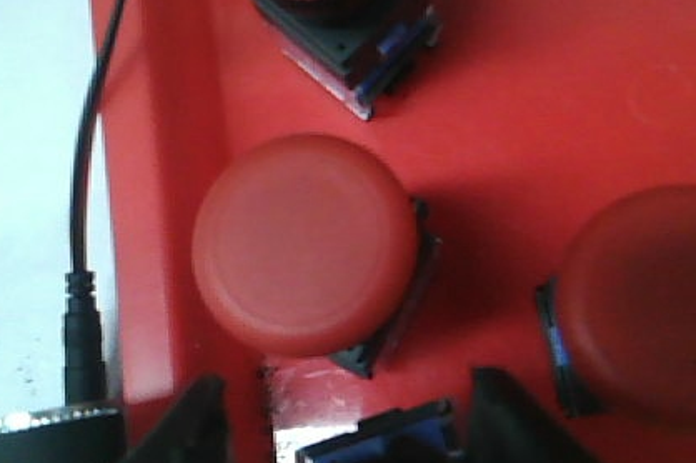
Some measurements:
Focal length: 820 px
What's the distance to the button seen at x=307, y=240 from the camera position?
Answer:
0.14m
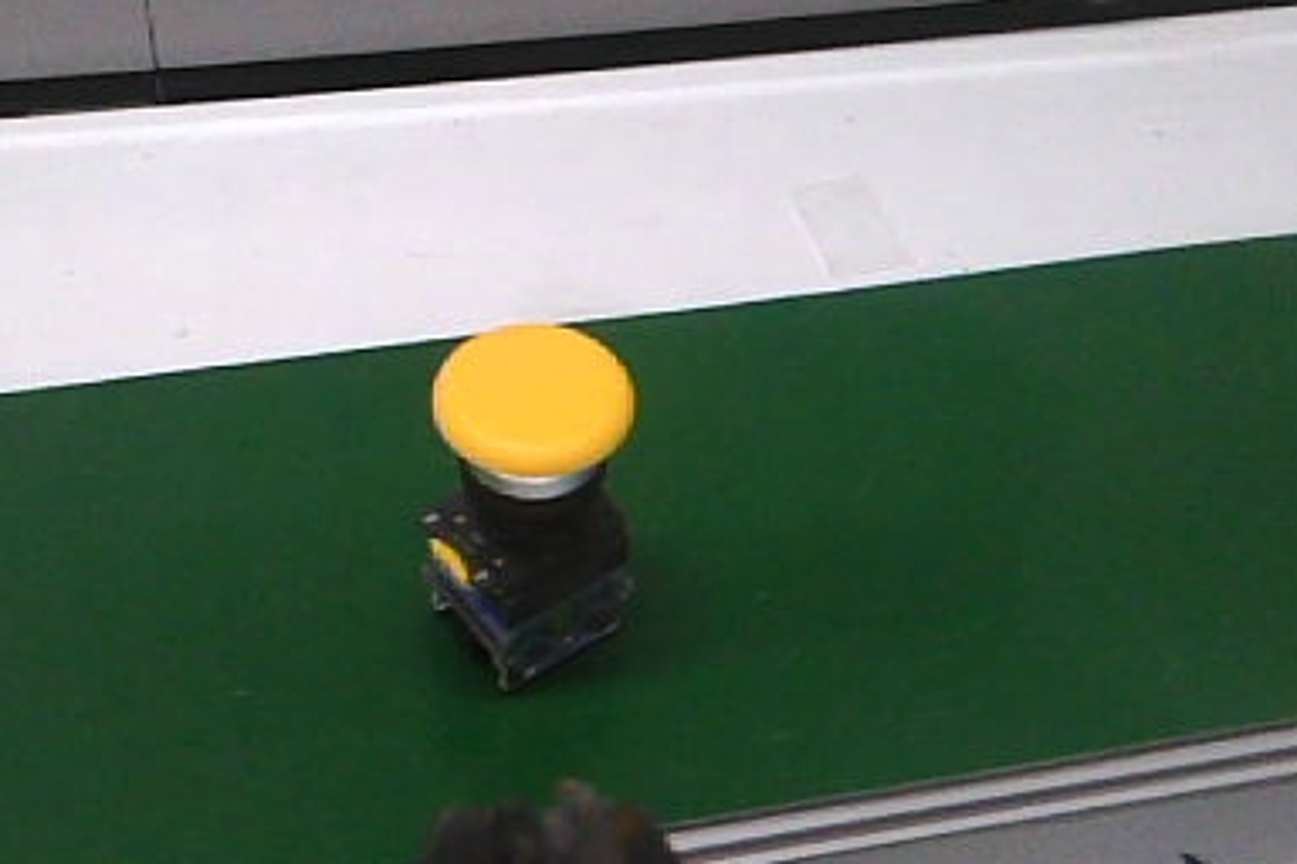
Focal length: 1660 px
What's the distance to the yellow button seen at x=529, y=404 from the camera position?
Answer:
0.31m
